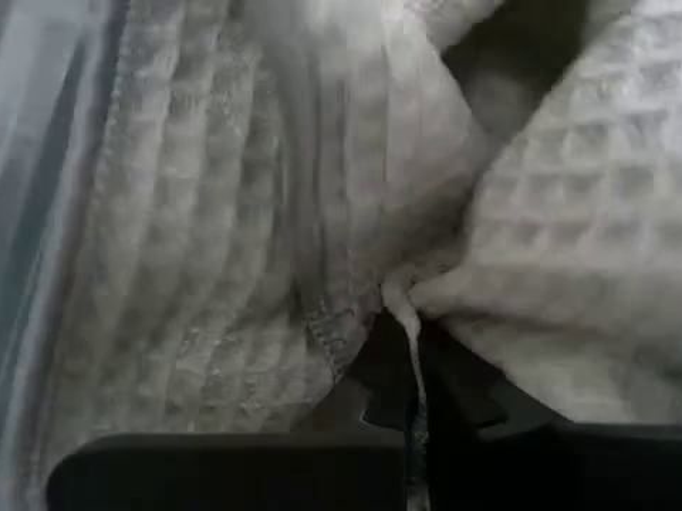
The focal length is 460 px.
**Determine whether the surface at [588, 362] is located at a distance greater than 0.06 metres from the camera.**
Yep

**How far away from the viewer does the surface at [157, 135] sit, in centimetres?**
10.0 centimetres

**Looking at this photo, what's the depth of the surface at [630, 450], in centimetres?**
3.4 centimetres

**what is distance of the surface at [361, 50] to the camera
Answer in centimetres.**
8.9 centimetres

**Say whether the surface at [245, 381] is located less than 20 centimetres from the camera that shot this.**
Yep

